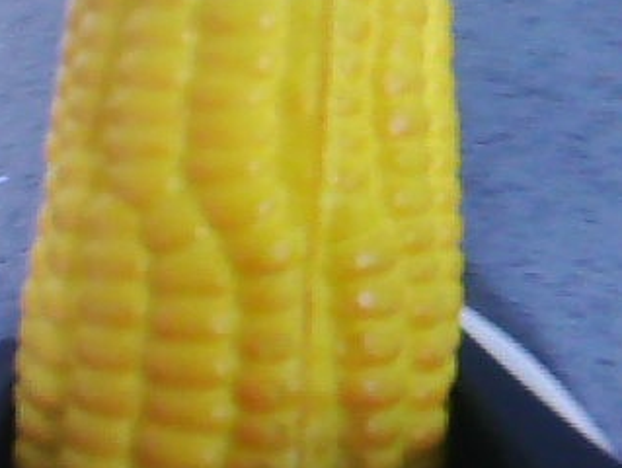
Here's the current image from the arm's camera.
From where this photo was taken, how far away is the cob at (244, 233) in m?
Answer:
0.085
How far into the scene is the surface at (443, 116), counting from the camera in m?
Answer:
0.100
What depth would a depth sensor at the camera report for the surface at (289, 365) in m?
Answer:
0.086
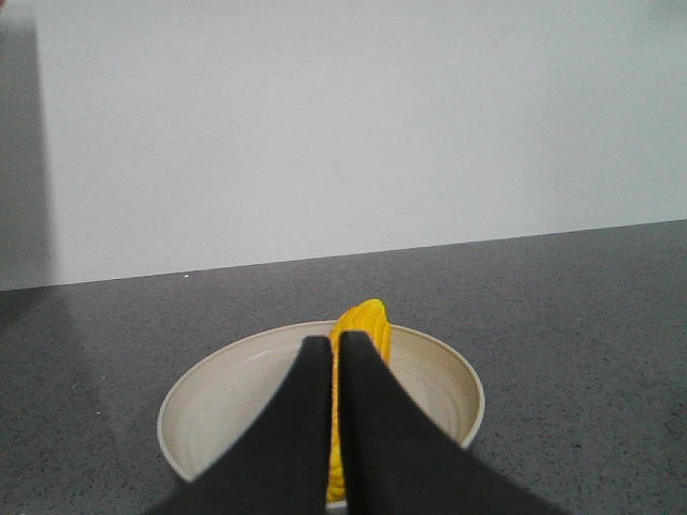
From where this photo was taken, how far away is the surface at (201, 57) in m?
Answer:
0.621
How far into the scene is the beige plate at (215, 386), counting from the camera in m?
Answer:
0.374
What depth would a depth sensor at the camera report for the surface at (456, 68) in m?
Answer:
0.647
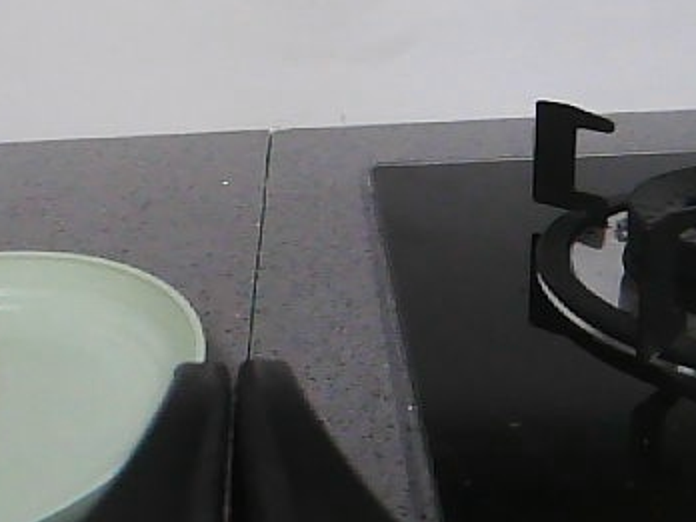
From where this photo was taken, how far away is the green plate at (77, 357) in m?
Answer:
0.370
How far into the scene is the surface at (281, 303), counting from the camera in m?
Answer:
0.424
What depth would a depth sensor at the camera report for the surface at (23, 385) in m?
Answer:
0.354
